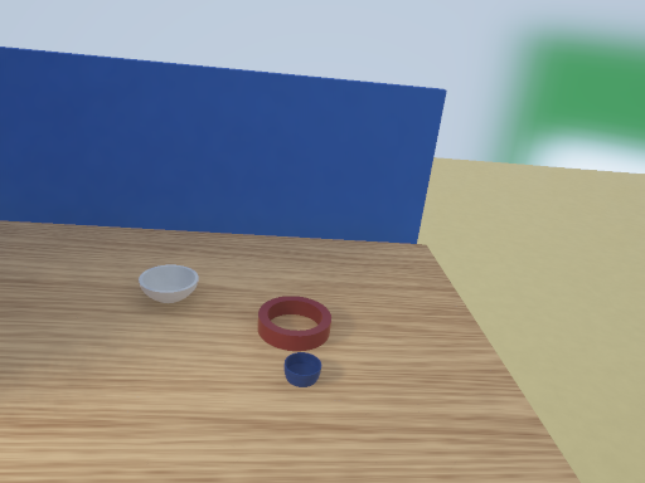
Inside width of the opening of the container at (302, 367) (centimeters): 4.3
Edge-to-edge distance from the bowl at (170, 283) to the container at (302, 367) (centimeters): 19.1
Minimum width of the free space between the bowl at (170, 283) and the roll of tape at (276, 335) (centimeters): 10.3
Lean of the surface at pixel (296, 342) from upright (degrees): 1
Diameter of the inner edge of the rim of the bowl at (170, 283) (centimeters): 7.4
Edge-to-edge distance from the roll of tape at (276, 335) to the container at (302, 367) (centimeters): 2.8
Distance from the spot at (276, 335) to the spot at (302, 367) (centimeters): 5.9
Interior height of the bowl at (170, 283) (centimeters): 2.5
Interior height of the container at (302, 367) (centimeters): 1.5
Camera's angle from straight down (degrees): 66
